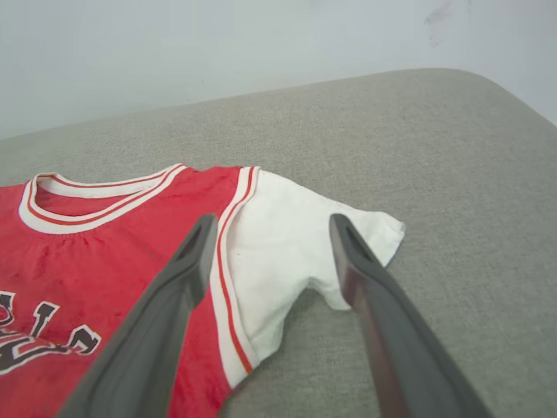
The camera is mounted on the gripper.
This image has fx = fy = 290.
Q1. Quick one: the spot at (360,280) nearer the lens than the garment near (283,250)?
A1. yes

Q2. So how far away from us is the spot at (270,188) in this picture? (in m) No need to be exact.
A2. It's 0.23 m away.

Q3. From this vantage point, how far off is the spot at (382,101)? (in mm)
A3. The depth is 339 mm.

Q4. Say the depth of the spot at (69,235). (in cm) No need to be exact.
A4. Estimated at 22 cm.

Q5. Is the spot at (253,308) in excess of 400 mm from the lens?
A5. no

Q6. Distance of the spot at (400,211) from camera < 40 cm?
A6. yes

